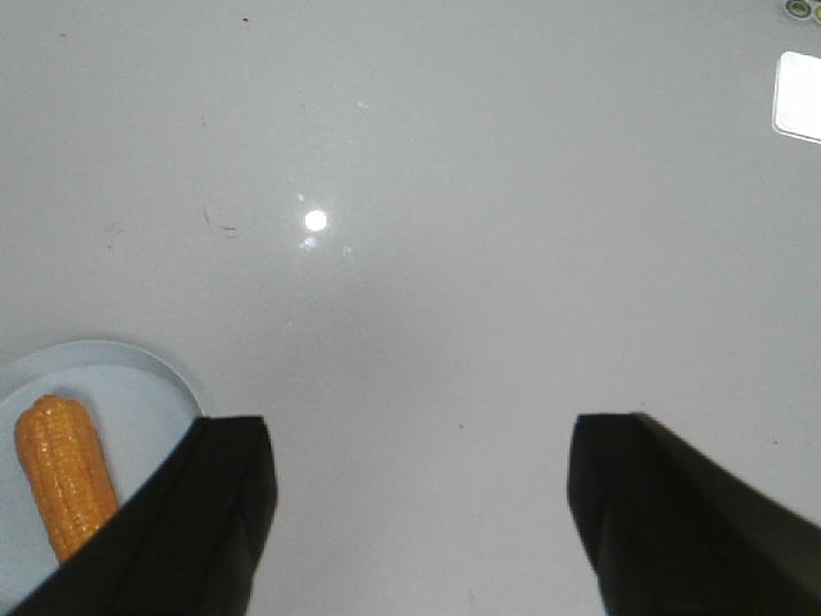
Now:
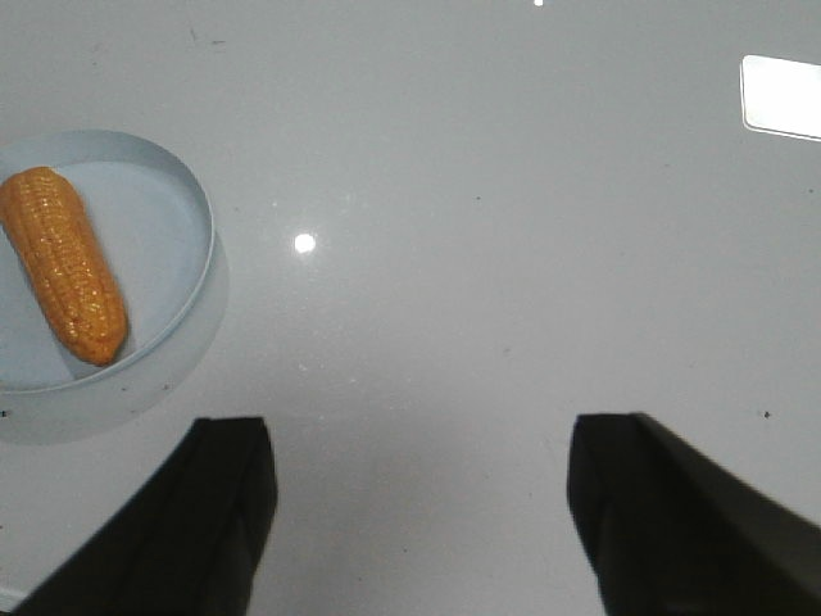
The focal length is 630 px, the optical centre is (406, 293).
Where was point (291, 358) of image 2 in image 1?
[278, 600]
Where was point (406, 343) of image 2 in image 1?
[384, 590]
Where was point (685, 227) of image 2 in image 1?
hidden
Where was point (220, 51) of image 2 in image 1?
[230, 240]
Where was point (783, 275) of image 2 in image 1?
hidden
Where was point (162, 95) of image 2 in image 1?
[172, 289]
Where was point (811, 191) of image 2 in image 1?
[782, 443]
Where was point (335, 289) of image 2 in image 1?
[323, 525]
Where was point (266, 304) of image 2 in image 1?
hidden
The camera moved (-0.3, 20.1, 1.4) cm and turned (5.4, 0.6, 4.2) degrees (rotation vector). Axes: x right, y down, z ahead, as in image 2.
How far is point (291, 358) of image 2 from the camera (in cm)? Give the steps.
Match in image 1: (278, 600)
Lens distortion: small
With the camera's turn undone = (278, 600) rotated by (-5.4, -0.6, -4.2) degrees = (290, 687)
Disparity in y = 687 - 358 = 329 px
Pixels from centre = 687 - 293 = 394 px
Depth = (focal length * move down - pixels from centre * move ahead) / disparity = (630 * 20.1 - 394 * 1.4) / 329 = (12663 - 551.6) / 329 = 12111.4 / 329 = 36.8 cm
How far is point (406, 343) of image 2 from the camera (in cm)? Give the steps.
Match in image 1: (384, 590)
Lens distortion: small
With the camera's turn undone = (384, 590) rotated by (-5.4, -0.6, -4.2) degrees = (401, 667)
Disparity in y = 667 - 343 = 324 px
Pixels from centre = 667 - 293 = 374 px
Depth = (focal length * move down - pixels from centre * move ahead) / disparity = (630 * 20.1 - 374 * 1.4) / 324 = (12663 - 523.6) / 324 = 12139.4 / 324 = 37.5 cm
